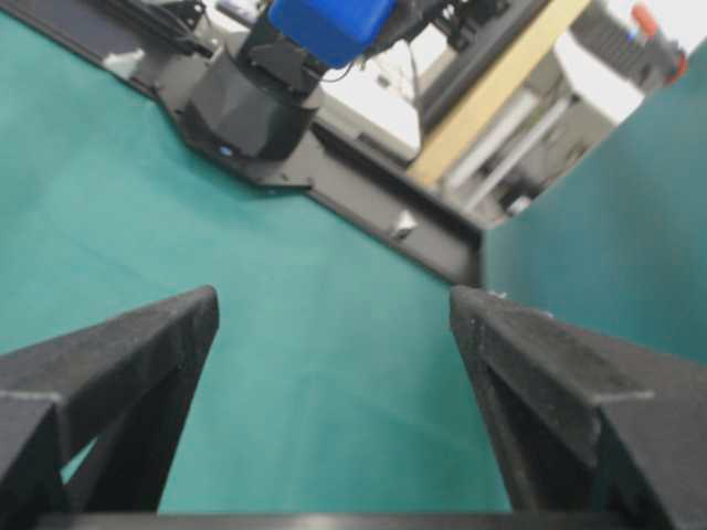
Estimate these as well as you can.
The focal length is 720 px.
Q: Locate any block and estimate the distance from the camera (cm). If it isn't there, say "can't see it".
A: (329, 24), 29.3cm
